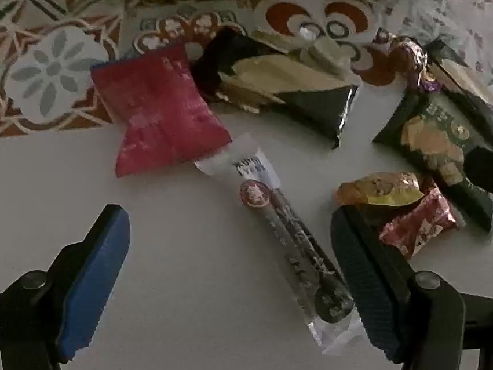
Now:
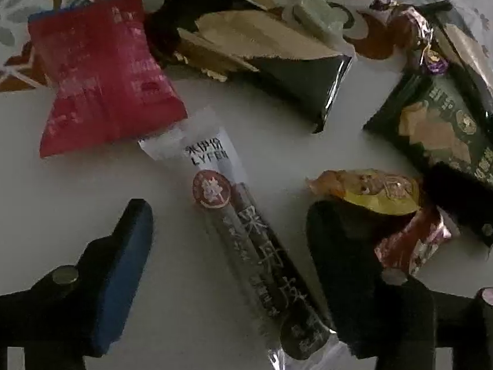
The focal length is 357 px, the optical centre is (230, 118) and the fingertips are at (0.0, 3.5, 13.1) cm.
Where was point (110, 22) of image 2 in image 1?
[163, 70]
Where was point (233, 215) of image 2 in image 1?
[272, 212]
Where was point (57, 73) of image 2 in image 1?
[124, 111]
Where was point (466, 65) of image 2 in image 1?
[458, 85]
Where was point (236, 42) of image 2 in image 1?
[265, 80]
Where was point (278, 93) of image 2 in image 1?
[301, 119]
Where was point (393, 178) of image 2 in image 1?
[399, 176]
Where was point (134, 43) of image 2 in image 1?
[185, 86]
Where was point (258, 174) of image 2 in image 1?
[290, 182]
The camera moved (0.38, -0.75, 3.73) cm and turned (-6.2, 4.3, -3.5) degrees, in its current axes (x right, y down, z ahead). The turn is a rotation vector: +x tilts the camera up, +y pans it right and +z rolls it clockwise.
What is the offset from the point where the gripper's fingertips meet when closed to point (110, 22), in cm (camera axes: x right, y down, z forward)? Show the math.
In image 1: (163, 70)
Lens distortion: too large to triangulate
Estimated depth ≈ 13.7 cm
Right of the camera ≈ -4.9 cm
Down from the camera ≈ -3.9 cm
Offset = (right, down, depth) − fingertips = (-4.9, -3.9, 13.7) − (0.0, 3.5, 13.1) = (-4.9, -7.4, 0.6) cm
Between the fingers? no
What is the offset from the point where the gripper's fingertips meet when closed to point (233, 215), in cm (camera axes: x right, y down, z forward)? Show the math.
In image 1: (272, 212)
Lens distortion: small
With the camera's turn undone = (272, 212) rotated by (6.2, -4.3, 3.5) degrees = (240, 173)
Parallax in y = 173 − 215 = -42 px
Pixels from centre = 173 − 118 = 55 px
Depth = (focal length × move down − pixels from centre × move ahead) ÷ parallax = (357 × (-0.75) − 55 × 3.73) ÷ (-42) = (-267.75 − 205.15) ÷ (-42) = -472.9 ÷ (-42) = 11.3 cm
Right of the camera = (x − centre x) × depth ÷ focal length = (233 − 230) × 11.3 ÷ 357 = 0.1 cm
Down from the camera = (y − centre y) × depth ÷ focal length = (215 − 118) × 11.3 ÷ 357 = 3.1 cm
Offset = (right, down, depth) − fingertips = (0.1, 3.1, 11.3) − (0.0, 3.5, 13.1) = (0.1, -0.4, -1.8) cm
Between the fingers? yes
